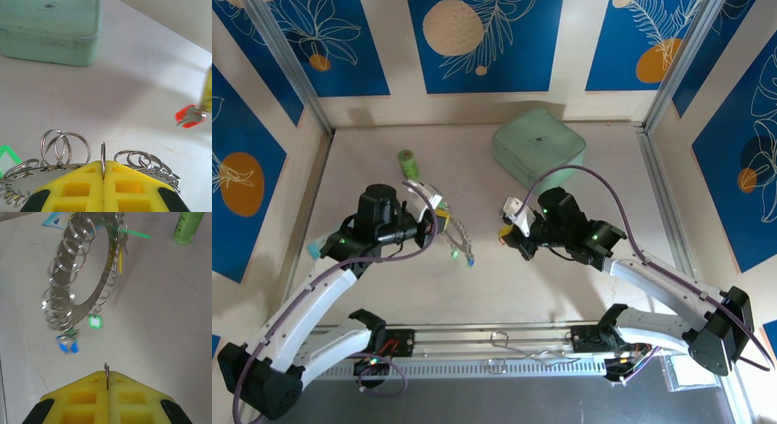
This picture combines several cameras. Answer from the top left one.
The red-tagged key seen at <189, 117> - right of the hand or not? yes
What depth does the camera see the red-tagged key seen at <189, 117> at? 17.9 cm
